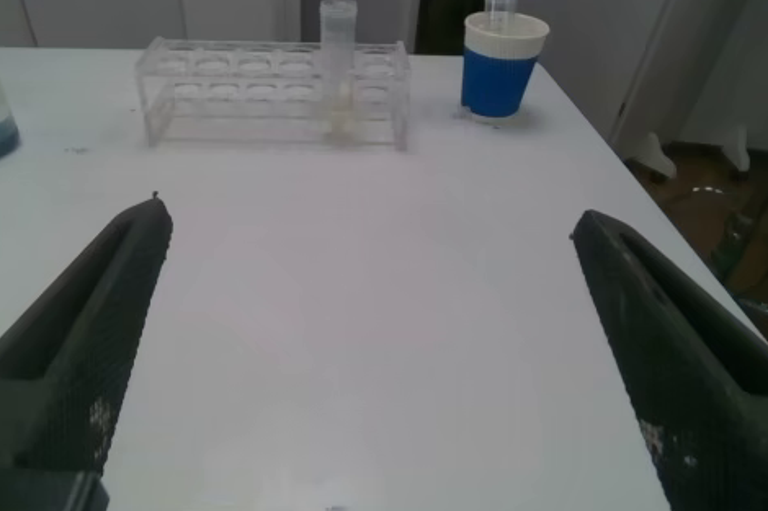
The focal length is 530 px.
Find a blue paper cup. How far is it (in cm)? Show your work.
Pixel: (500, 54)
Edges: (501, 117), (507, 31)
Apparent size = √((507 - 501)² + (117 - 31)²) = 86 px
Real size ≈ 8.5 cm
Distance = focal length · real size / apparent size = 530 · 8.5 / 86 = 52.4 cm
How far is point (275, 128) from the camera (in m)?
0.501
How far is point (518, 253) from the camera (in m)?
0.379
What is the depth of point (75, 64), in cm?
64.2
